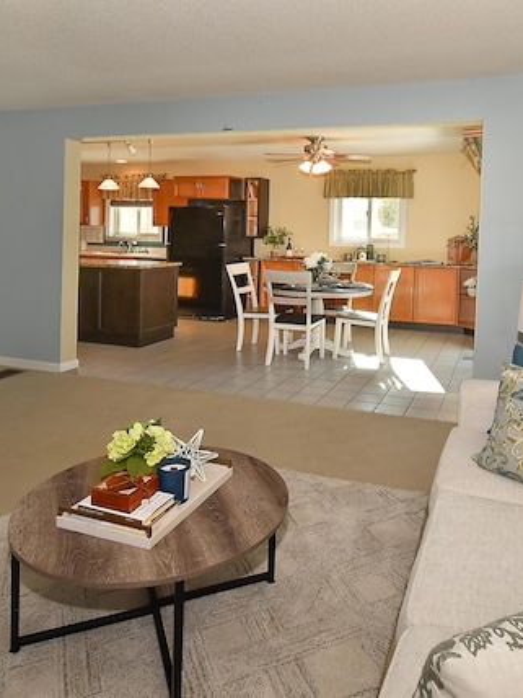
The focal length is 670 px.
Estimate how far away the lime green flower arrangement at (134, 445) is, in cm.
196.2
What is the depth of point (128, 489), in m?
1.942
